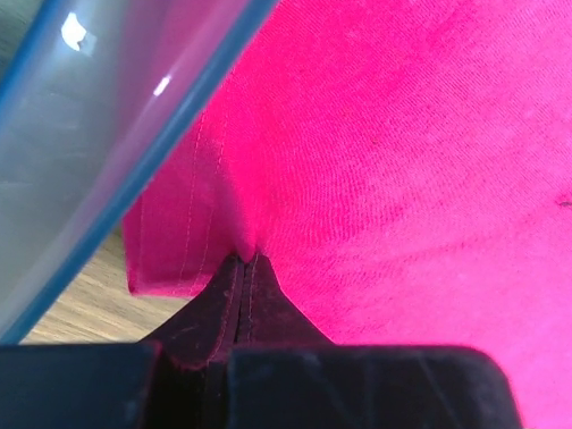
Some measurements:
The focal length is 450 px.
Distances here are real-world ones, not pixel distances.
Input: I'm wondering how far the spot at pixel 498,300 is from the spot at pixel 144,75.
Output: approx. 0.158 meters
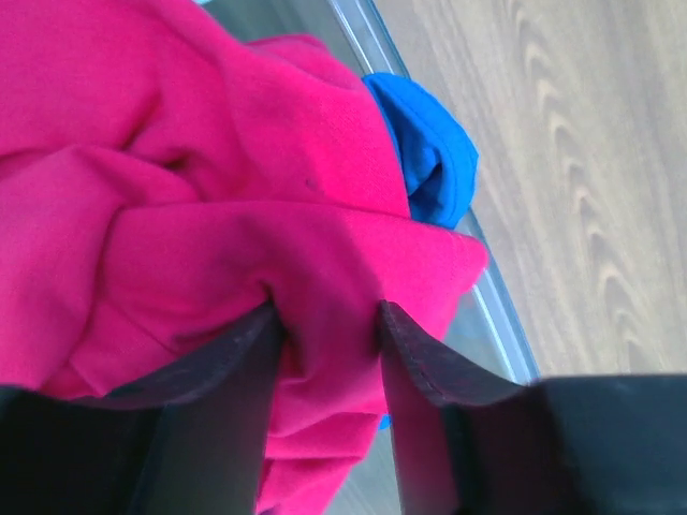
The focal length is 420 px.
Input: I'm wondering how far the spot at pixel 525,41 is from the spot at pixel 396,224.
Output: approx. 0.180 meters
